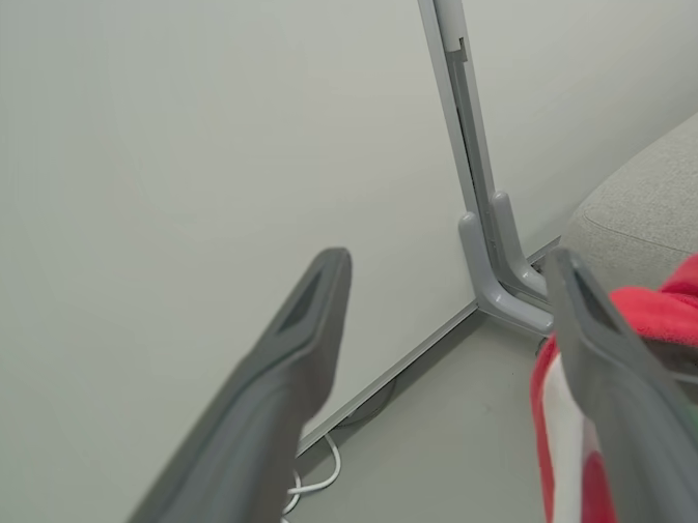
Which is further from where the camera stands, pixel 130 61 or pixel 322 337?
pixel 130 61

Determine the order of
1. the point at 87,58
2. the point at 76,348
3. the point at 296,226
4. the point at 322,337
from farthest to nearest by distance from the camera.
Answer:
the point at 296,226, the point at 76,348, the point at 87,58, the point at 322,337

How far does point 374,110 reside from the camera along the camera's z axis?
2.135 ft

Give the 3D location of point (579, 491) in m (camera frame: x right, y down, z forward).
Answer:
(0.048, 0.049, 0.102)

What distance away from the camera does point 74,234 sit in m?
0.54

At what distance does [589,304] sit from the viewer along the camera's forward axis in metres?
0.08

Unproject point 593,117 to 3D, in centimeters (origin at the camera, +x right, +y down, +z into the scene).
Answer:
(46.4, -27.7, 88.1)

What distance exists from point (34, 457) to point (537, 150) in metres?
0.78

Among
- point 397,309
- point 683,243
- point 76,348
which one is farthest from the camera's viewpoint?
point 397,309

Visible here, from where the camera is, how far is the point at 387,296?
2.470 feet

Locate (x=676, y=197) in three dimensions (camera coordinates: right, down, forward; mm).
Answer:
(321, -62, 440)

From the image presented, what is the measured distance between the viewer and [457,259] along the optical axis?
0.81 meters

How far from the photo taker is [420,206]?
73.6 cm

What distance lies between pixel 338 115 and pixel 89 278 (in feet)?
1.04

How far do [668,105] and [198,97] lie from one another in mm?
998

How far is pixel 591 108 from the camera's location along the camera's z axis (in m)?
0.87

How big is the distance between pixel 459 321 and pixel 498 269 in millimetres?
119

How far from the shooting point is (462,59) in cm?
69.3

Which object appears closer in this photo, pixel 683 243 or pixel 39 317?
pixel 683 243

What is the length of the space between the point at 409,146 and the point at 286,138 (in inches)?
6.95

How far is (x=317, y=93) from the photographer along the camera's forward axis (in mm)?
609

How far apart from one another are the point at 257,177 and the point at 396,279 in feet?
0.85

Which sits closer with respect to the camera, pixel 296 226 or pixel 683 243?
pixel 683 243
